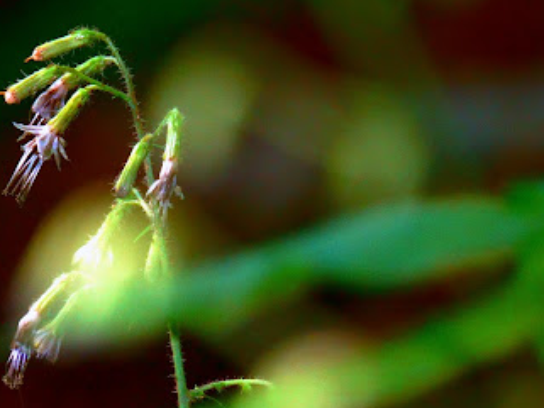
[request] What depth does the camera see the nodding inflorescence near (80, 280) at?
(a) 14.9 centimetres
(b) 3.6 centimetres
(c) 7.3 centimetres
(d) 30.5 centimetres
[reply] (d)
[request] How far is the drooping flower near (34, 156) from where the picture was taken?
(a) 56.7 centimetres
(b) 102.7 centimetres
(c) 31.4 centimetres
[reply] (c)
